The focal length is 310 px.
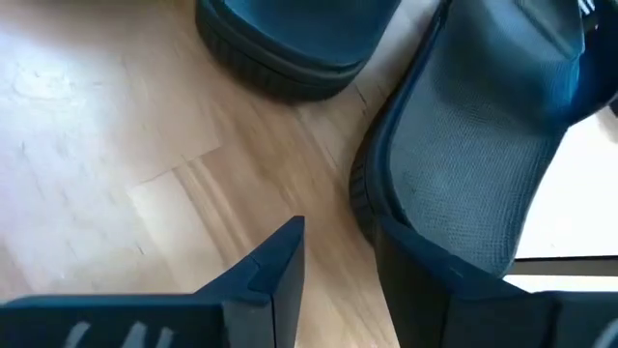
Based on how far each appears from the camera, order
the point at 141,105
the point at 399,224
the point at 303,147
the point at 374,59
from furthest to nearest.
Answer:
1. the point at 374,59
2. the point at 303,147
3. the point at 141,105
4. the point at 399,224

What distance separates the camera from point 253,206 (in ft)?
0.411

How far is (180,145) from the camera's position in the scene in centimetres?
12.1

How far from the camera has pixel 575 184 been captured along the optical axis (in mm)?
206

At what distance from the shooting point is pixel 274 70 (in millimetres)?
124

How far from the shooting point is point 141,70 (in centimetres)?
12.4

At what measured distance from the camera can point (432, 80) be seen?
153 millimetres

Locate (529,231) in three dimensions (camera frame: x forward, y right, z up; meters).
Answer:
(0.178, 0.122, -0.032)

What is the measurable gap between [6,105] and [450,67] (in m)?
0.185

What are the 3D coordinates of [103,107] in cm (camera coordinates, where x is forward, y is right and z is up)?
(11.5, -7.9, 2.5)

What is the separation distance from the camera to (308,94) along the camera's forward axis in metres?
0.136

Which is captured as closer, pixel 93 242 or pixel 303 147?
pixel 93 242

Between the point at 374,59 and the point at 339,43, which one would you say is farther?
the point at 374,59

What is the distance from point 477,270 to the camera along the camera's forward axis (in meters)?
0.068

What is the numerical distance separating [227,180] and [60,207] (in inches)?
2.14

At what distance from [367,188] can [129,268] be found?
0.297ft

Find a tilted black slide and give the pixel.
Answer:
[474,145]

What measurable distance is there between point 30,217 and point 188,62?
0.079 meters
